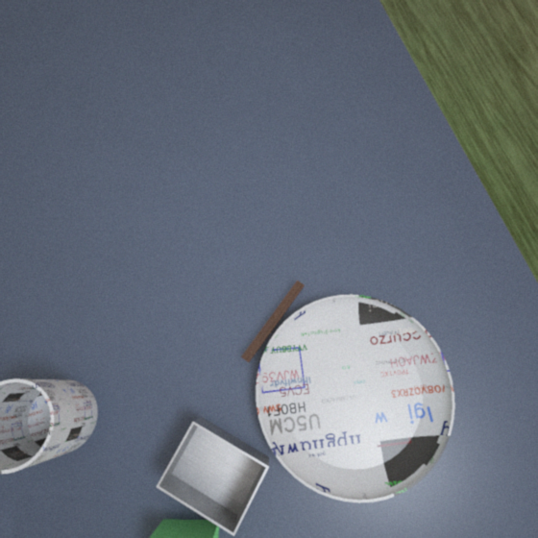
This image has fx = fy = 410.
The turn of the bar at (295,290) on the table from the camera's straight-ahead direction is 35 degrees.
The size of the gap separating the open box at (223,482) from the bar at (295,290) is 6.2cm.
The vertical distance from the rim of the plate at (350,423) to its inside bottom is 1.6cm.
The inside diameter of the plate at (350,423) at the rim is 17.0cm.
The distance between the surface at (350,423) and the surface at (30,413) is 28.7cm.
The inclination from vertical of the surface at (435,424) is 58 degrees.
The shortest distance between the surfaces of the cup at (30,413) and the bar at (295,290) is 13.7cm.
